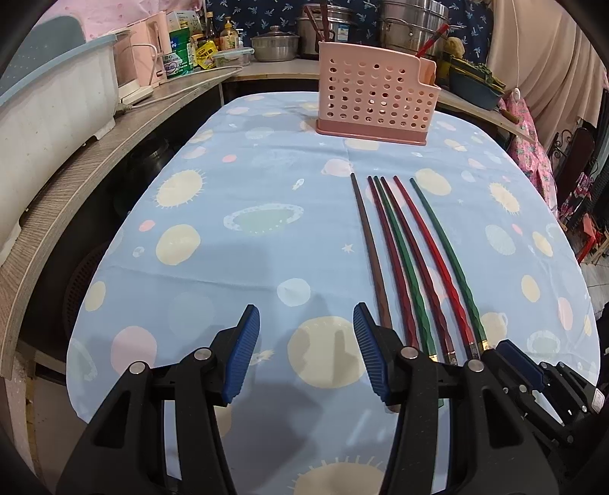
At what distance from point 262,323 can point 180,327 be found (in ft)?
0.210

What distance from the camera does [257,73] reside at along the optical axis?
522mm

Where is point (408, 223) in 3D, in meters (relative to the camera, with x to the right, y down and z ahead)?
(0.102, -0.023, 0.215)

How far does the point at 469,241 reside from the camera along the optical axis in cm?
20.2

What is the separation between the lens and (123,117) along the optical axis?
30.3 centimetres

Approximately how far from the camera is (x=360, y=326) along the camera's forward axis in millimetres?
112

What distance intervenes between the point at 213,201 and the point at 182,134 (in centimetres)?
43.8

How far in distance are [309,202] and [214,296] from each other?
12.7cm

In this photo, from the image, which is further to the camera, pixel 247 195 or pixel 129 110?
pixel 129 110

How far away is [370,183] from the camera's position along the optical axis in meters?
0.249

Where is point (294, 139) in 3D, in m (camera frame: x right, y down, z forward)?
(-0.016, -0.153, 0.311)

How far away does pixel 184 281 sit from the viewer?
0.174 meters

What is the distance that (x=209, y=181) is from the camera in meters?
0.254

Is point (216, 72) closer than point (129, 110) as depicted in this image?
No

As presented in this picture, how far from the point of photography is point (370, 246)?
0.196 metres

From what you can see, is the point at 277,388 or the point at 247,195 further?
the point at 247,195

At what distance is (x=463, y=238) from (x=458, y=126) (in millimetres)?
409

